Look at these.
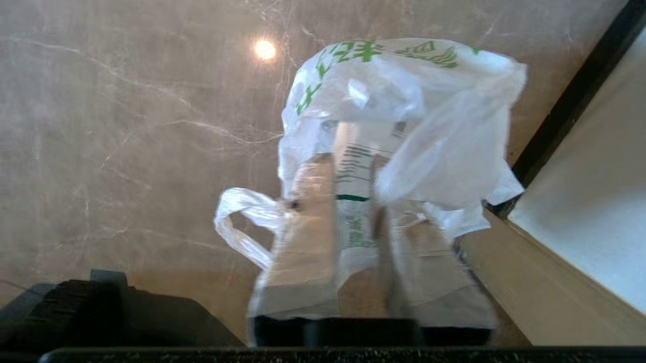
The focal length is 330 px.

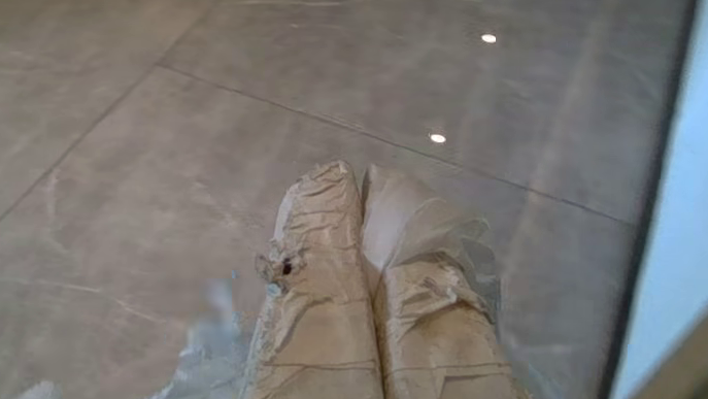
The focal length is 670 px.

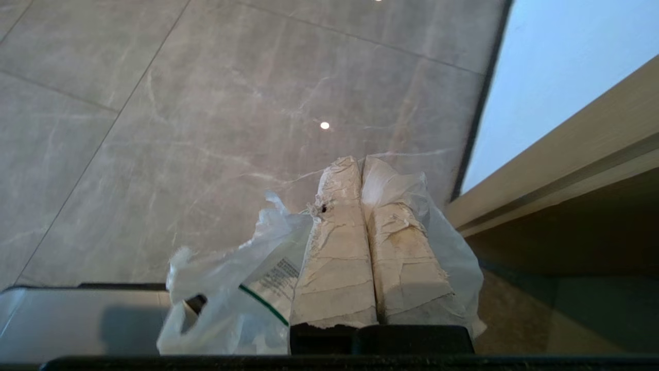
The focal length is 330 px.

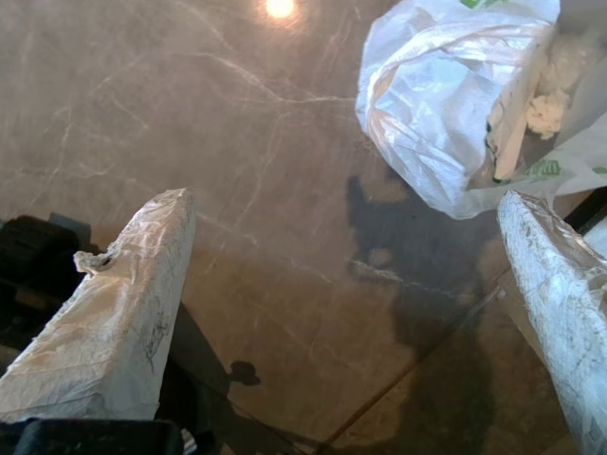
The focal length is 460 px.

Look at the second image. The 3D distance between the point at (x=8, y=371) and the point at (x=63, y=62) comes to 61 cm.
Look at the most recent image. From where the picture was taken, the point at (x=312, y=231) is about 60 cm away.
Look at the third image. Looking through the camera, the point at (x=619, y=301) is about 70 cm away.
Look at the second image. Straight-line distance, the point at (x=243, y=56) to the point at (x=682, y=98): 75 cm.
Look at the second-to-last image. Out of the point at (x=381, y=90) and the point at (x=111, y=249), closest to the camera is the point at (x=111, y=249).
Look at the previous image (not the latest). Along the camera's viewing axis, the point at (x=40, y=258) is 73 cm out.
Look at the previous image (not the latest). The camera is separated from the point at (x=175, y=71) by 86 cm.
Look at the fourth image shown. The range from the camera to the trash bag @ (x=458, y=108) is 31 cm.
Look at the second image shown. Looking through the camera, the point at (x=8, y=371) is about 77 cm away.
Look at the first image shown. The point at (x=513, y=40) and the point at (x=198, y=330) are 68 cm apart.
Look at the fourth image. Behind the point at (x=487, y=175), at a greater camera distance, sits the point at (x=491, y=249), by 27 cm.
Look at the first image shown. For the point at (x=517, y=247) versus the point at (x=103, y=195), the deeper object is the point at (x=103, y=195).
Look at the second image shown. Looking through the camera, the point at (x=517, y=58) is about 124 cm away.
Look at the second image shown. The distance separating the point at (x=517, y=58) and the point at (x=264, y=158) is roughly 52 cm.
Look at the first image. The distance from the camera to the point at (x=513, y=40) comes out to 46 cm.
